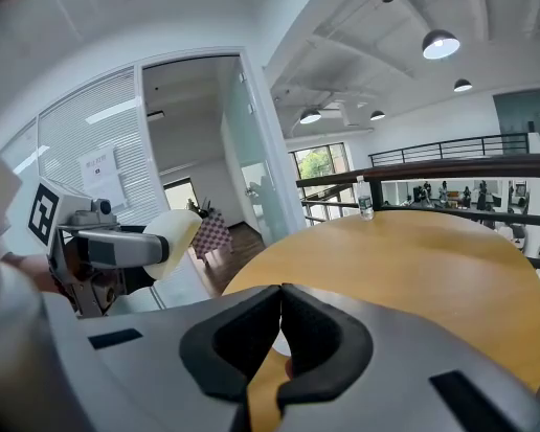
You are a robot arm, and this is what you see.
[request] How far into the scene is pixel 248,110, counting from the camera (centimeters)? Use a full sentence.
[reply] Pixel 248,110 has a depth from the camera of 135.7 cm.
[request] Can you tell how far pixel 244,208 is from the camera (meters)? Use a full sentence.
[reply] Looking through the camera, pixel 244,208 is about 3.938 m away.
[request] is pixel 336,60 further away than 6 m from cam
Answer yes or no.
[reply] no
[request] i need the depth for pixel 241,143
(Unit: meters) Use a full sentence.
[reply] Pixel 241,143 sits 1.885 m from the camera.
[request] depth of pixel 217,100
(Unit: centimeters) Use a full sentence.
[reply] Pixel 217,100 sits 286.6 cm from the camera.
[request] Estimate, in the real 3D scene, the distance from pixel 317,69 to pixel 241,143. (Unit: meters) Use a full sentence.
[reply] The Euclidean distance from pixel 317,69 to pixel 241,143 measures 3.307 m.
